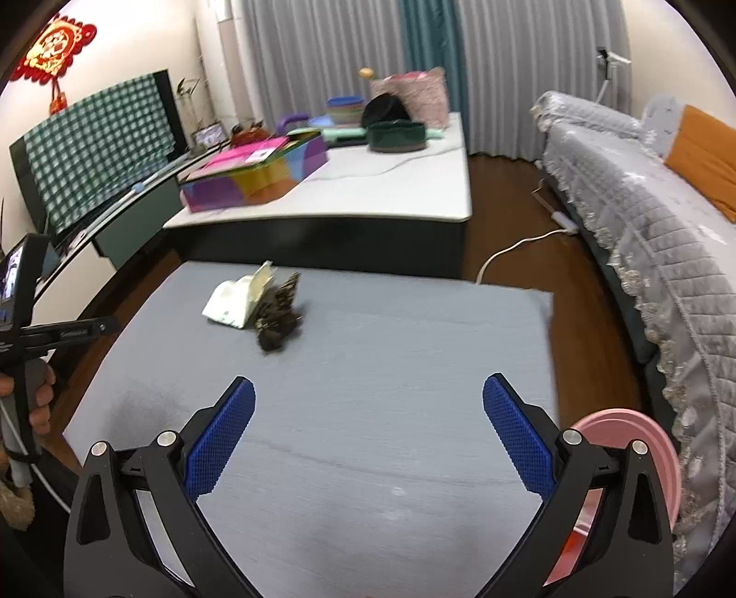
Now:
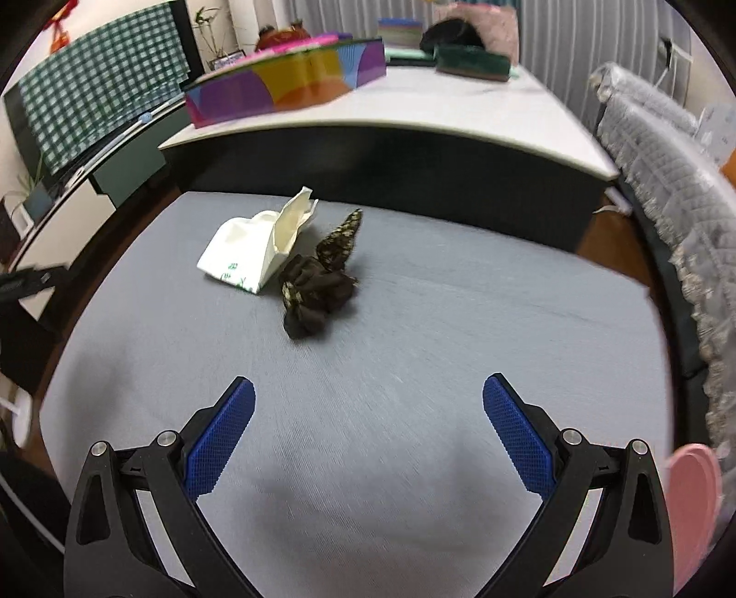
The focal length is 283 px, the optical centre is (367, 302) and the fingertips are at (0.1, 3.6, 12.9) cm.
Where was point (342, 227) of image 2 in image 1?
[287, 282]
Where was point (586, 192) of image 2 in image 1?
[455, 236]
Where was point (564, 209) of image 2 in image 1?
[442, 250]
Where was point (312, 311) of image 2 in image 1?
[273, 332]
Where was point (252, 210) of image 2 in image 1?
[235, 275]
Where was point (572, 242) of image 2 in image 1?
[456, 272]
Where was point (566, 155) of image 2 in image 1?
[434, 214]
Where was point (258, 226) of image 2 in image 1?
[240, 286]
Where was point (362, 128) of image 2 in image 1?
[303, 218]
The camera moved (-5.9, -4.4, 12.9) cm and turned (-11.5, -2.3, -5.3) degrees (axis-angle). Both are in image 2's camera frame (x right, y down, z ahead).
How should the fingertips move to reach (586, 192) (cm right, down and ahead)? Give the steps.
Match in image 1: (455, 236)
Lens distortion: too large to triangulate
Depth by eye ≈ 17.2 cm
Right of the camera ≈ 18.5 cm
Down from the camera ≈ -9.2 cm
From the fingertips = (right, down, depth) - fingertips = (18.5, -9.2, 17.2) - (0.1, 3.6, 12.9) = (18.4, -12.8, 4.3) cm
Would the fingertips close on that exact spot? no
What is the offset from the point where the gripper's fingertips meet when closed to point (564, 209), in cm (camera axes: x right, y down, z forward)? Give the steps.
Match in image 1: (442, 250)
Lens distortion: too large to triangulate
Depth by eye ≈ 19.4 cm
Right of the camera ≈ 17.3 cm
Down from the camera ≈ -8.2 cm
From the fingertips = (right, down, depth) - fingertips = (17.3, -8.2, 19.4) - (0.1, 3.6, 12.9) = (17.2, -11.8, 6.5) cm
Would the fingertips close on that exact spot? no
